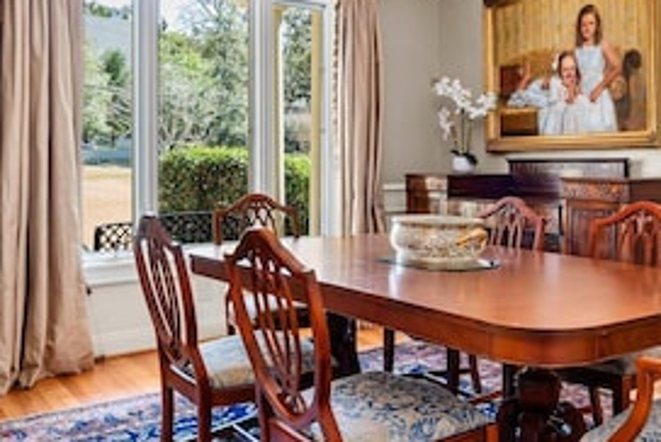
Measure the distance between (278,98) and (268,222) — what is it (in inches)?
48.2

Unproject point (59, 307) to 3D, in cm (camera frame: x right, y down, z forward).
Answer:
(-132, 41, 418)

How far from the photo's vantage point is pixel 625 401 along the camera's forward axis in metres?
2.35

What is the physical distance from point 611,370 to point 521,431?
531 mm

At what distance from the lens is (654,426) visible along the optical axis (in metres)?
1.77

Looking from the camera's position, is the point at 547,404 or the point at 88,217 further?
the point at 88,217

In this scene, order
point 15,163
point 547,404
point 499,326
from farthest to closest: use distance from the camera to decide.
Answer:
point 15,163, point 547,404, point 499,326

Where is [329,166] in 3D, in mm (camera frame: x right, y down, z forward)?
(12, -377, 5270)

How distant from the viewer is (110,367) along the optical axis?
14.4 feet

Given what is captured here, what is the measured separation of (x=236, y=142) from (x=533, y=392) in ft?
11.0

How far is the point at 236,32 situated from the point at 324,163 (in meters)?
1.03

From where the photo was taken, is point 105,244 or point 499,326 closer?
point 499,326

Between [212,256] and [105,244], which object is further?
[105,244]

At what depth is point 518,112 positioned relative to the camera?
4.97m

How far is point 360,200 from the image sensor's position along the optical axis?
5147mm

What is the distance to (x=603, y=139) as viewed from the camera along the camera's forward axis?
4.39 metres

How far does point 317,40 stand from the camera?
5.24m

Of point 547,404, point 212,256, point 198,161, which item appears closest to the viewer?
point 547,404

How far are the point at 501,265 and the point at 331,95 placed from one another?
2.88 m

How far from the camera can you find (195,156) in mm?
4831

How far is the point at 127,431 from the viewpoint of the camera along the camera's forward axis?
3369 mm

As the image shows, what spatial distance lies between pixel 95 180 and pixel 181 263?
245 cm

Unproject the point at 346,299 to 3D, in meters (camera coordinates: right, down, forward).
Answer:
(0.05, 0.21, 2.14)
